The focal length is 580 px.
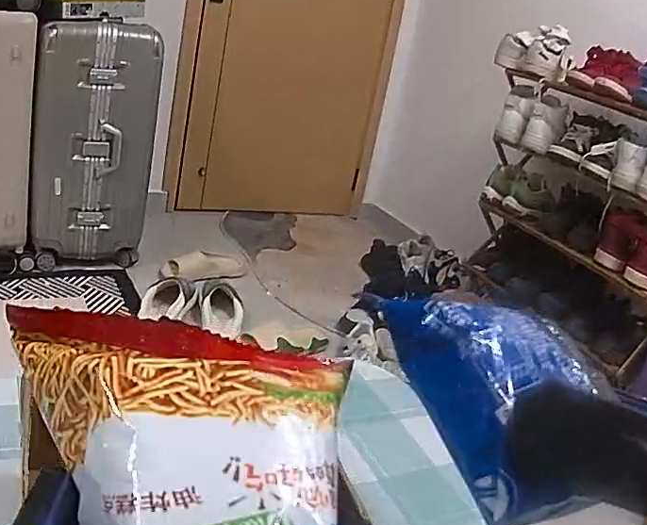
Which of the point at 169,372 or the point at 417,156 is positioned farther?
the point at 417,156

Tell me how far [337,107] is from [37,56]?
138.4cm

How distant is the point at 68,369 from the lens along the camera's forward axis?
10.1 cm

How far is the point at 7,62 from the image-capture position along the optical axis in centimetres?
133.3

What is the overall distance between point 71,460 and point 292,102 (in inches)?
94.66

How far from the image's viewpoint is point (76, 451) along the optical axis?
0.09m

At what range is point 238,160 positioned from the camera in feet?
7.83

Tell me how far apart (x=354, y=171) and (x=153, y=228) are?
3.375 feet

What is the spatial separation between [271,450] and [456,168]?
7.684 feet

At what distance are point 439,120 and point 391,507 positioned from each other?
6.949 ft

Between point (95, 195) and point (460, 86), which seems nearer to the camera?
point (95, 195)

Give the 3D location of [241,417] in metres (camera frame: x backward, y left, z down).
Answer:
(-0.097, 0.014, 0.027)

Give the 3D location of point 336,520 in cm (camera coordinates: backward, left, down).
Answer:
(-9.1, -0.3, 4.3)

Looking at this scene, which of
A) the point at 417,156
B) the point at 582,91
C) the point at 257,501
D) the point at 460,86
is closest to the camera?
the point at 257,501

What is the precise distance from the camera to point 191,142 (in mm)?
2248

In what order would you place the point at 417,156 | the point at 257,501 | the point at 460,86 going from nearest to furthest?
the point at 257,501
the point at 460,86
the point at 417,156

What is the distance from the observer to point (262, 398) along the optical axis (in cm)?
10.1

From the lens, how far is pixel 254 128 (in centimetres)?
235.5

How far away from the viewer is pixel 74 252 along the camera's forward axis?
1646mm

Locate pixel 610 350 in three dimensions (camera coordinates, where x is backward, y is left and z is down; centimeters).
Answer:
(-147.5, -81.7, 21.4)

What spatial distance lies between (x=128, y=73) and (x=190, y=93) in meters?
0.67

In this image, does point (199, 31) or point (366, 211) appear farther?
point (366, 211)

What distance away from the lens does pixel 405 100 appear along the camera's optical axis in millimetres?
2580
